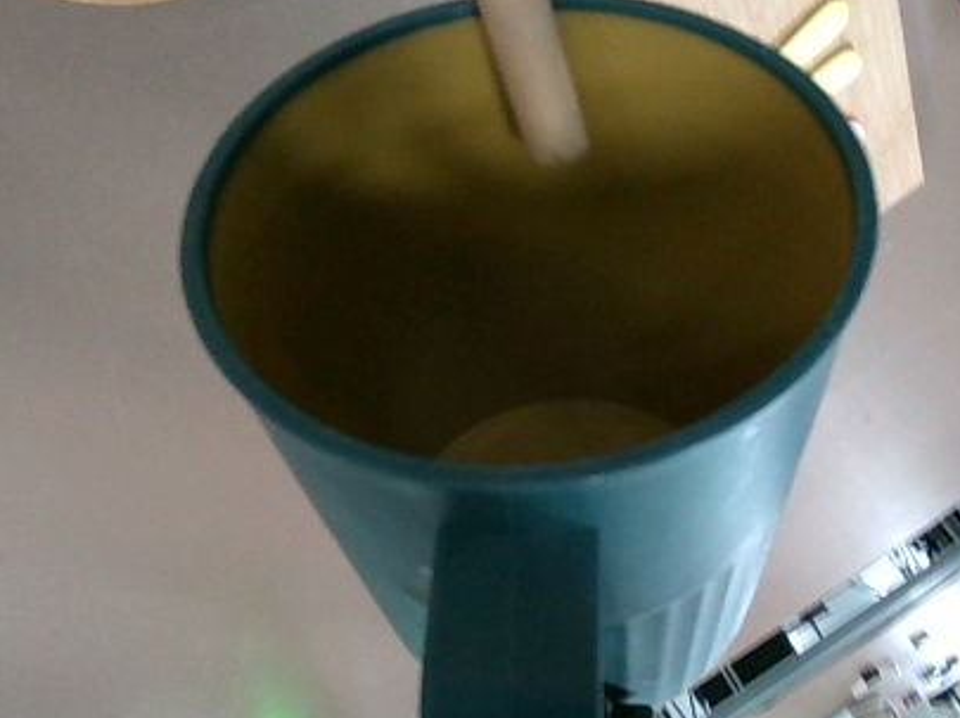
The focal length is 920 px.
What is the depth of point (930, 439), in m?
1.238
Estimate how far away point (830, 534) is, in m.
1.354
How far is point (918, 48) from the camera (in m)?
0.575
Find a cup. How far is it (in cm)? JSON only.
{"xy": [534, 380], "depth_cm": 18.9}
